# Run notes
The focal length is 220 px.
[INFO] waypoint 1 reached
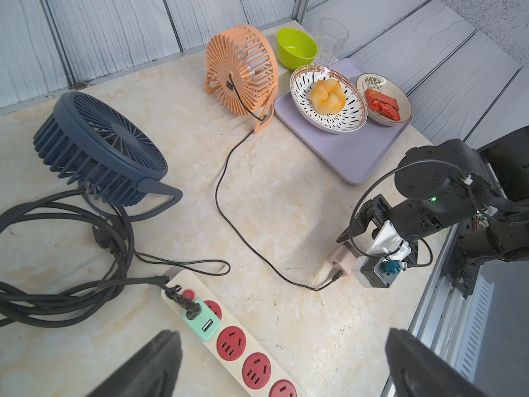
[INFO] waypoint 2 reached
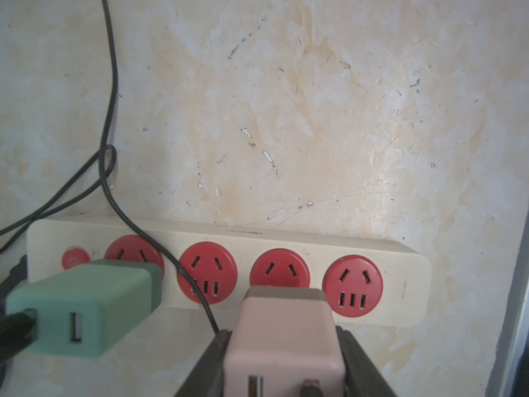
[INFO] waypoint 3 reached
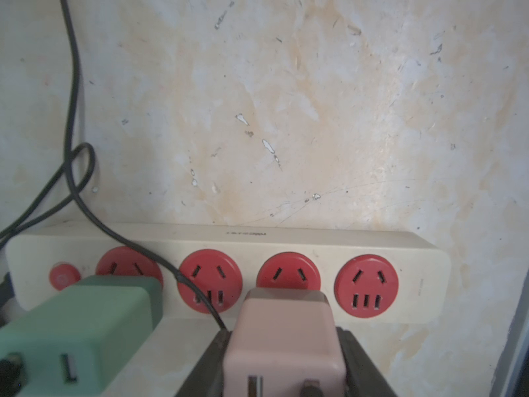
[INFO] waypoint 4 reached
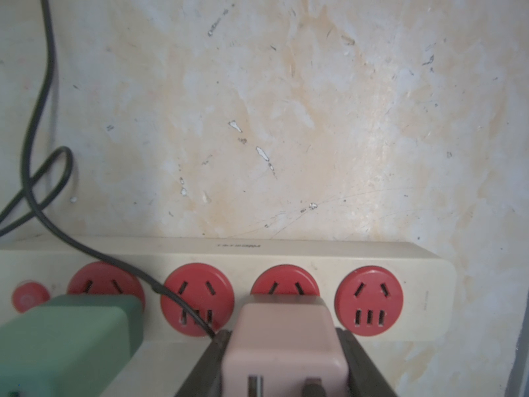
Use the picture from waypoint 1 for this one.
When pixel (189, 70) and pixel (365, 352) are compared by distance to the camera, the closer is pixel (365, 352).
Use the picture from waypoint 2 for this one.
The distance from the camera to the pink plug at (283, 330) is 3 in.
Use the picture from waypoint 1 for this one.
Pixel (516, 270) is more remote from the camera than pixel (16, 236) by 7 in.
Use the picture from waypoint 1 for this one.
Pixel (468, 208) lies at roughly 9 in from the camera.
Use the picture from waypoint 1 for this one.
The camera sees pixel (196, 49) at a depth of 22 in.
